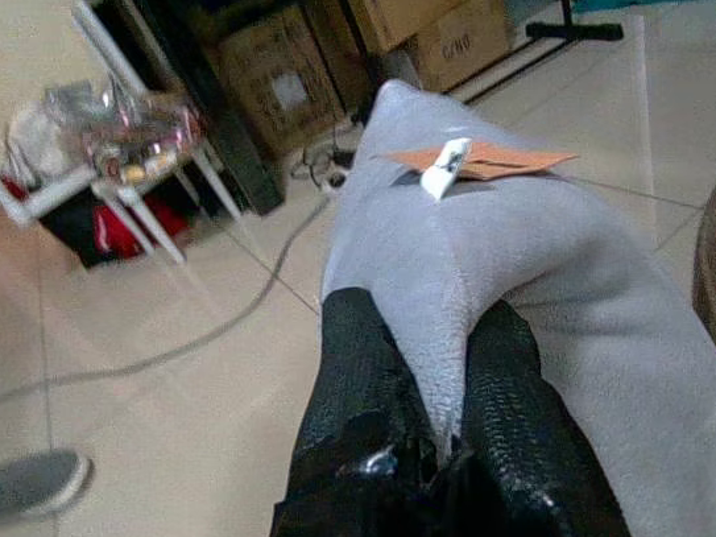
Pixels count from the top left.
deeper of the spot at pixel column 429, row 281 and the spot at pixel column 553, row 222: spot at pixel column 553, row 222
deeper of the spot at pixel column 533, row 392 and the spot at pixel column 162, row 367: spot at pixel column 162, row 367
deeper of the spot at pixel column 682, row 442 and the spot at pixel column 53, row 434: spot at pixel column 53, row 434
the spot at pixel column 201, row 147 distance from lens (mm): 1405
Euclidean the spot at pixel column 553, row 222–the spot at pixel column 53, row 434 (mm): 1253
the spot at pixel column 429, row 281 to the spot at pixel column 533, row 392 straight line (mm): 21
